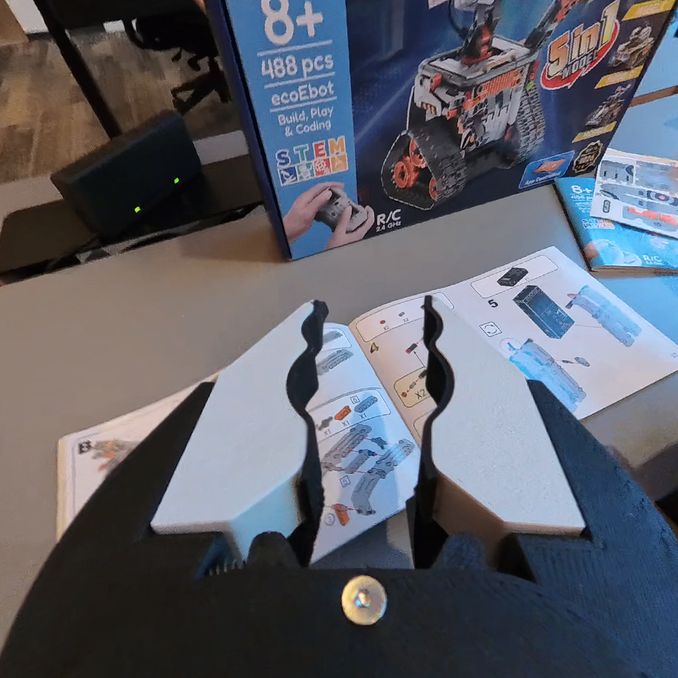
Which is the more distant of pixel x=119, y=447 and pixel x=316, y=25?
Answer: The more distant is pixel x=119, y=447.
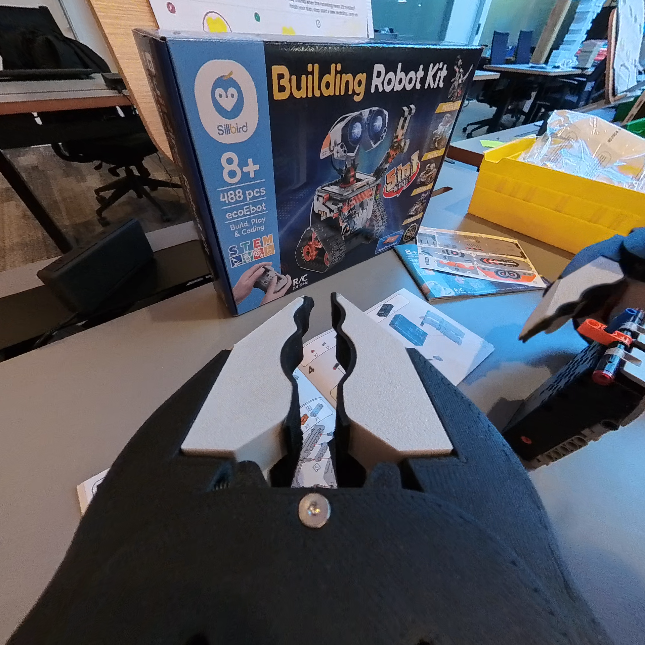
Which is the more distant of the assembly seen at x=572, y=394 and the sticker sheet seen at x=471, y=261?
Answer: The more distant is the sticker sheet.
